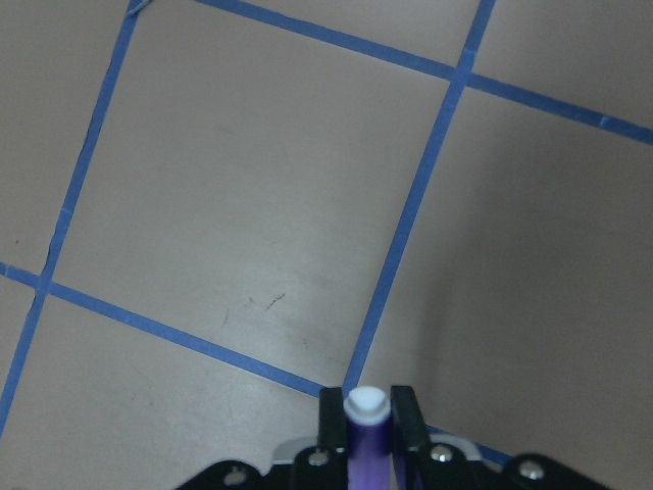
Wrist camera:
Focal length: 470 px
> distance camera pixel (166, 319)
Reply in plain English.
The camera is 35.1 centimetres from pixel (166, 319).
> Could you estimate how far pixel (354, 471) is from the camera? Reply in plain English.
About 10.8 centimetres.
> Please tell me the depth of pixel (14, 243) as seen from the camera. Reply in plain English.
About 36.2 centimetres.
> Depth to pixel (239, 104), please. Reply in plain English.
Looks like 34.3 centimetres.
